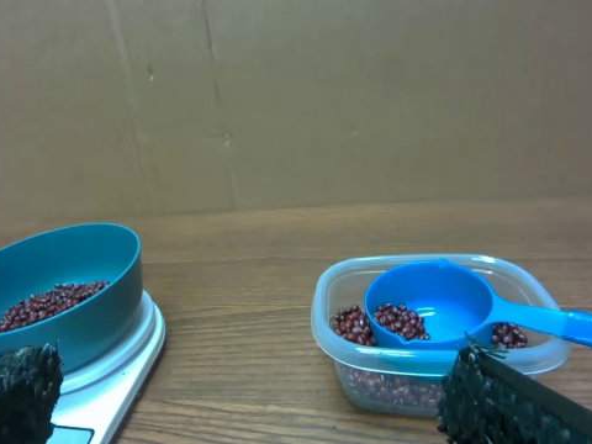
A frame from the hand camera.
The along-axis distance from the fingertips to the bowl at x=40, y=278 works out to twenty-seven centimetres.
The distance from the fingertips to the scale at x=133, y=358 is twenty-eight centimetres.
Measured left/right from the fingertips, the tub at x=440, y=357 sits eleven centimetres to the right.
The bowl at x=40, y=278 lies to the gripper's left.
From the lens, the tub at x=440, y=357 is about twenty-three centimetres away.
